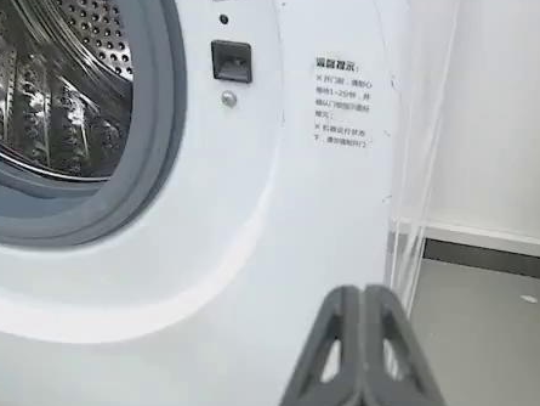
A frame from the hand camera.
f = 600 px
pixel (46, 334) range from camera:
522 mm
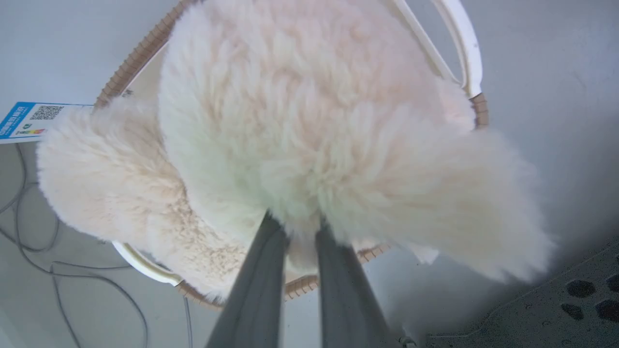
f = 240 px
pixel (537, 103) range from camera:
279 mm
